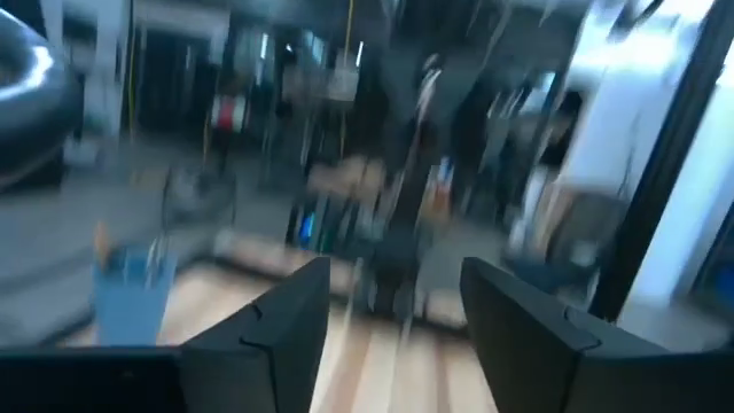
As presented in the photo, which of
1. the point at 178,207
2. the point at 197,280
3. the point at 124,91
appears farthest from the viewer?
the point at 124,91

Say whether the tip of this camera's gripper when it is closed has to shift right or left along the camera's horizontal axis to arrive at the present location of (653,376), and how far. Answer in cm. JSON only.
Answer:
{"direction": "right", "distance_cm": 2.5}

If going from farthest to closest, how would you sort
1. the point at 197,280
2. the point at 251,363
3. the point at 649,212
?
the point at 197,280 → the point at 649,212 → the point at 251,363

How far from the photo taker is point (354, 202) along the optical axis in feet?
9.686

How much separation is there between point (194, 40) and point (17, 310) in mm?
3489

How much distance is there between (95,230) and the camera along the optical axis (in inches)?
100.32

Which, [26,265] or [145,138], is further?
[145,138]

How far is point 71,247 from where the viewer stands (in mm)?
2262

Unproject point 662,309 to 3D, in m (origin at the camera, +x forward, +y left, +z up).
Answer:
(3.552, -2.832, -0.958)

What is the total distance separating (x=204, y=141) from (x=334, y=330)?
14.335ft

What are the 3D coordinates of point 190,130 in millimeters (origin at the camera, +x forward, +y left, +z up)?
(4454, 2149, 962)

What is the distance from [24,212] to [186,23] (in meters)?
2.667

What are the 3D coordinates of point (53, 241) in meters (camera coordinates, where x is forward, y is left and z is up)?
(2.284, 1.965, -0.195)

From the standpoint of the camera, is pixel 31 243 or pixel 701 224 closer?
pixel 31 243

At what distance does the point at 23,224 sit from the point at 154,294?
281.7 cm

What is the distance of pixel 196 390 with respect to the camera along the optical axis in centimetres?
3.6

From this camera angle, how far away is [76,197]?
3.002 m

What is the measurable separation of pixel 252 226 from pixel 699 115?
315.7 centimetres

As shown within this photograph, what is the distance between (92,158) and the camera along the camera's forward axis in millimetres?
3793

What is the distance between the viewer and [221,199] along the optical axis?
126.92 inches

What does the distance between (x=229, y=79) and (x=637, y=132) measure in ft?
14.252

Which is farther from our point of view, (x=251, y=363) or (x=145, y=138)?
(x=145, y=138)

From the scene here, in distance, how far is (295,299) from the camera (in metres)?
0.075

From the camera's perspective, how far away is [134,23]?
4.074 metres

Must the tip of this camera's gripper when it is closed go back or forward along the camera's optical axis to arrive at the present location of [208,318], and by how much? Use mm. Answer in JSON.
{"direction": "forward", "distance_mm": 453}

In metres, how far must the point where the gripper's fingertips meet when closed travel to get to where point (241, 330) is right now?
0.057

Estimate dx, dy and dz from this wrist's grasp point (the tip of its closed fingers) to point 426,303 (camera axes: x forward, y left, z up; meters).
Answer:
(0.636, -0.104, -0.168)
